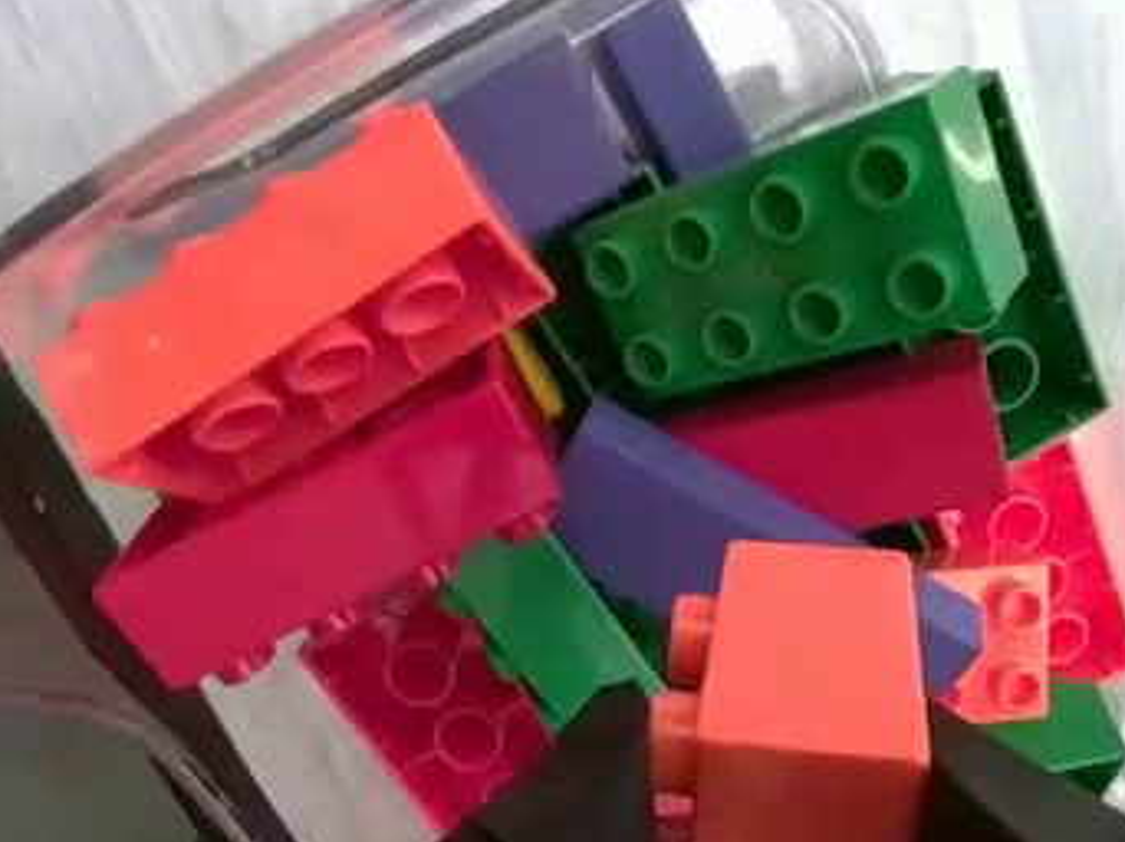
To find the orange block at (310, 307) in the image after spotting the purple block at (527, 126), should I look right or left?
Left.
Someone named the side of the green block at (807, 258) that the orange block at (310, 307) is on and got it right. Which side did they name, right or left?
Left.
If the green block at (807, 258) were in the middle of the frame, which direction, left or right, would the camera turn to put the purple block at (527, 126) there instead?
Left.
